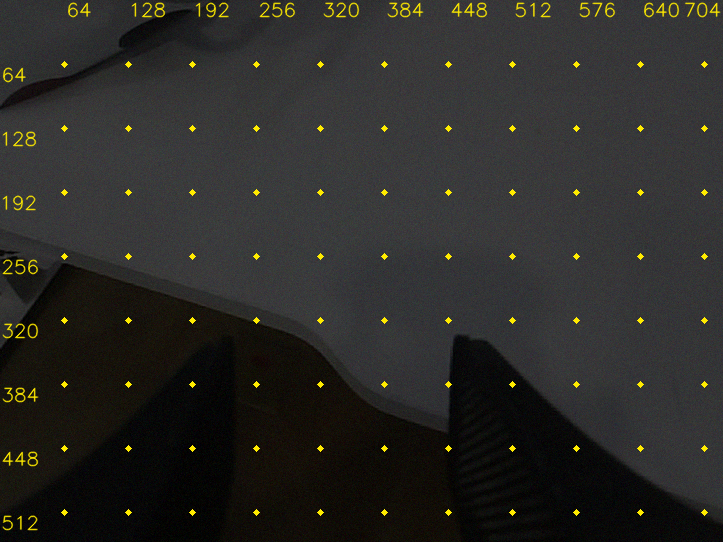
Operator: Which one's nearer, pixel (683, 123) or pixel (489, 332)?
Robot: Pixel (489, 332).
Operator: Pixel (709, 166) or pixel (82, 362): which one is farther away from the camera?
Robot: Pixel (82, 362).
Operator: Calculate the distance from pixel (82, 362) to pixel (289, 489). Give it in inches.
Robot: About 17.4 inches.
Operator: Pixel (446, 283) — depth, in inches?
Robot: About 14.6 inches.
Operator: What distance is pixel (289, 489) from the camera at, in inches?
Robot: About 46.2 inches.
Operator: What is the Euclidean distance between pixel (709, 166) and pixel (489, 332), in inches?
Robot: About 7.1 inches.
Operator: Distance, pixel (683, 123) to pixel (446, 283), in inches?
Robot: About 7.7 inches.
